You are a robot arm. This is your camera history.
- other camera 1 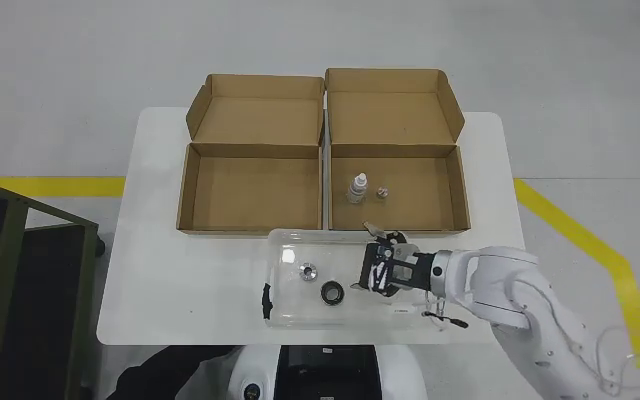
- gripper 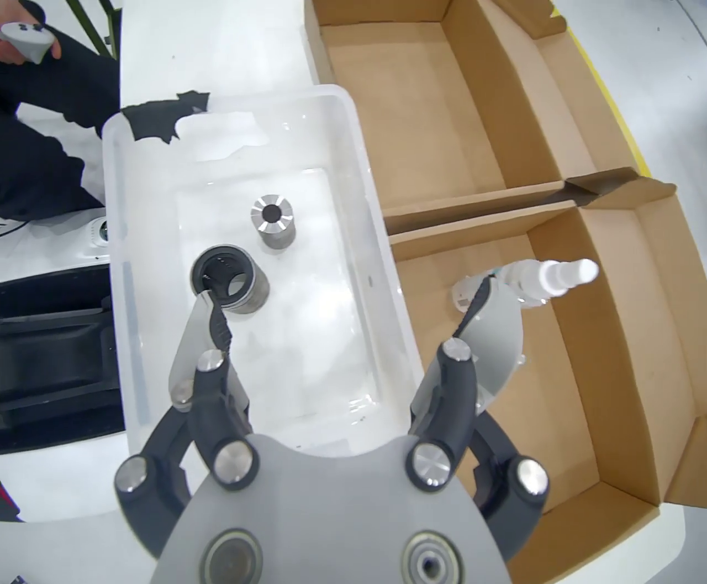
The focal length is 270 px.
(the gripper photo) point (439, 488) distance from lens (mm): 52
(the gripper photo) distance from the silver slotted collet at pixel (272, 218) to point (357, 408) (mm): 205
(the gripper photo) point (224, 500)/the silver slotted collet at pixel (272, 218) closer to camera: point (224, 500)
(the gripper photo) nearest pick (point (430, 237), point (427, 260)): point (430, 237)
